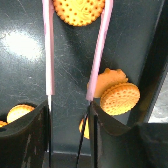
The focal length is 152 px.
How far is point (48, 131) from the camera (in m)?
0.120
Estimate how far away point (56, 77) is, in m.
0.185
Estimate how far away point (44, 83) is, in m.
0.190
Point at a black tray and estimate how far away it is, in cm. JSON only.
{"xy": [16, 70], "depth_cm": 18.3}
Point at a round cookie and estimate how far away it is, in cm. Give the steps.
Location: (79, 12)
Endpoints: (56, 13), (101, 13)
Apparent span = 101 − 56 = 45 px
True span ≈ 4.0 cm
Distance = focal length × true span / apparent span = 152 × 4.0 / 45 = 13.5 cm
